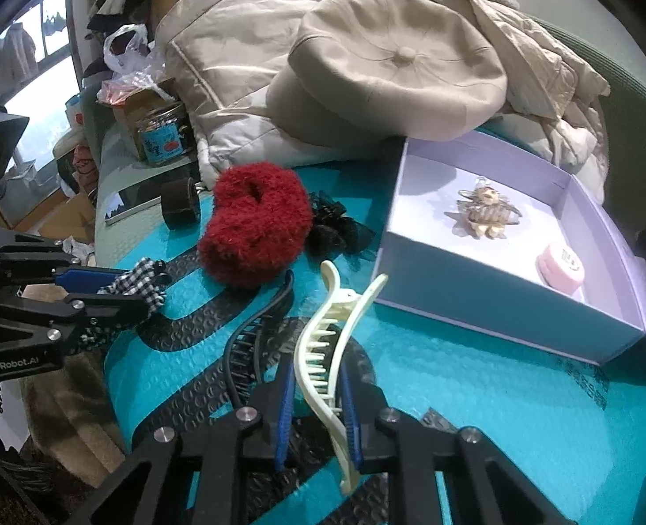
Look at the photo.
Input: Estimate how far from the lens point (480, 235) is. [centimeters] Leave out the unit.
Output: 20.7
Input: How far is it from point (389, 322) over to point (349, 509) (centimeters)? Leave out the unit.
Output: 11.1
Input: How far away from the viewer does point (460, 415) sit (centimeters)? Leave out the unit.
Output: 11.9
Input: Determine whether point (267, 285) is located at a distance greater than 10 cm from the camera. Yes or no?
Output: Yes.
